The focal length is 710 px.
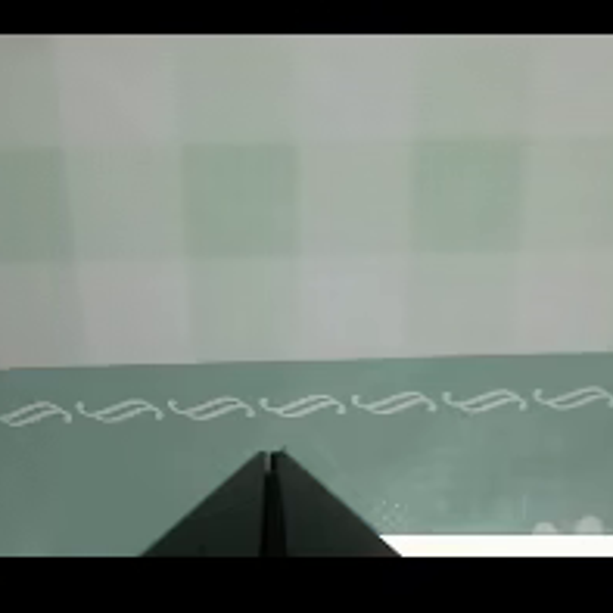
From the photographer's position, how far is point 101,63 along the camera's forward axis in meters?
0.244

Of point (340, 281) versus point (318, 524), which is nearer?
point (318, 524)

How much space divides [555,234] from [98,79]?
0.177 m

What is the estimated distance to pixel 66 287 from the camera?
0.265 meters

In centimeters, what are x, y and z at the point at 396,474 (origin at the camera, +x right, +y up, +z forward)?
(3.8, -7.1, 30.1)

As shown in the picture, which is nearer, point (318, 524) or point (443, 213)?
point (318, 524)

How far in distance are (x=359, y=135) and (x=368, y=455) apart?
0.424ft

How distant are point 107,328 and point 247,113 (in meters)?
0.096

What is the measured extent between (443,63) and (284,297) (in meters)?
0.100

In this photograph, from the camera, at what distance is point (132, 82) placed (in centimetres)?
24.7

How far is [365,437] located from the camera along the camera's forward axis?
294 millimetres

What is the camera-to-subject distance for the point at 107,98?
24.7 cm

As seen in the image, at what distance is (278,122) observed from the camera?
25.5 cm

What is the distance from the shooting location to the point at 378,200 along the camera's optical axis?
26.8 cm

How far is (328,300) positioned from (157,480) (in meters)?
0.103

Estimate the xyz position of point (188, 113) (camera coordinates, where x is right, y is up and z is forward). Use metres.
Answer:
(-0.042, 0.068, 0.251)

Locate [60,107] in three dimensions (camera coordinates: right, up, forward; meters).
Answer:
(-0.086, 0.069, 0.247)

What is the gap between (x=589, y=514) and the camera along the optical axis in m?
0.313

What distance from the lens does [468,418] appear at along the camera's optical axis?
0.973 ft

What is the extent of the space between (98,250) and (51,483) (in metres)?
0.101

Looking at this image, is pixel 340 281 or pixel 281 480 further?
pixel 340 281
